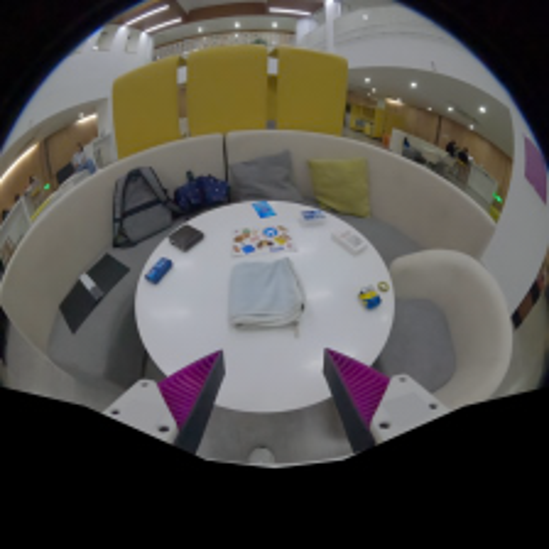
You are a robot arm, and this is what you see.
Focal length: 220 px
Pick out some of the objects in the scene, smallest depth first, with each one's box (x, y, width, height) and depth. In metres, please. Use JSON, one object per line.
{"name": "blue and yellow object", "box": [358, 287, 24, 22], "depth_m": 0.552}
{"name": "folded light gray cloth", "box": [228, 257, 76, 69], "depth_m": 0.564}
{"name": "black wallet", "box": [169, 225, 34, 27], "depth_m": 0.711}
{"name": "white box", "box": [333, 230, 35, 25], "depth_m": 0.724}
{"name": "sticker sheet", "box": [233, 225, 64, 32], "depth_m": 0.751}
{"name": "white box", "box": [299, 208, 27, 17], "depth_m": 0.801}
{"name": "blue packet", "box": [252, 201, 25, 17], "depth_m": 0.885}
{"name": "gray backpack", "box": [113, 167, 68, 81], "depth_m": 1.095}
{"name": "dark blue bag", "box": [174, 172, 54, 41], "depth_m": 1.247}
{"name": "yellow-green pillow", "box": [309, 157, 61, 61], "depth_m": 1.292}
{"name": "white chair", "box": [422, 147, 24, 20], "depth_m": 4.118}

